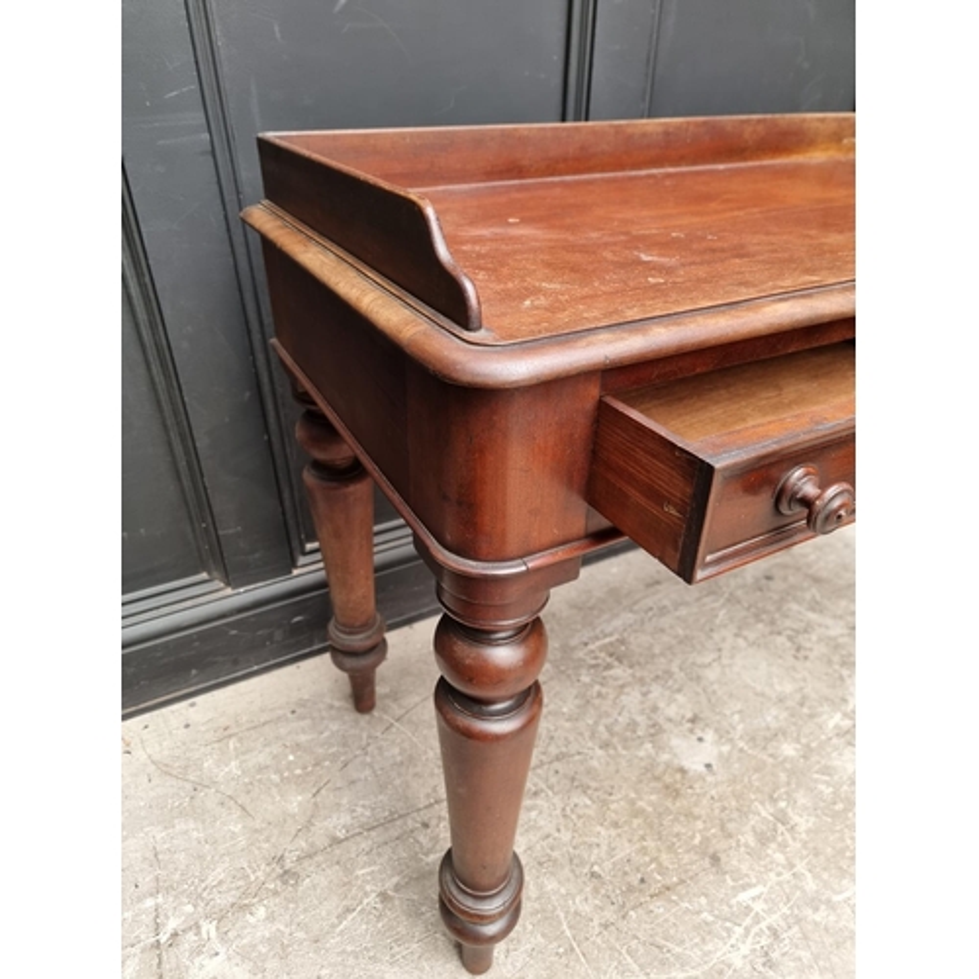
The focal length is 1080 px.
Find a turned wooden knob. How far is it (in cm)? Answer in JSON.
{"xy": [815, 500], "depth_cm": 99.1}
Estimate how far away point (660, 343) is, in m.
0.959
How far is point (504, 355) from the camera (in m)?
0.912
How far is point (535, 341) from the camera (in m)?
0.930
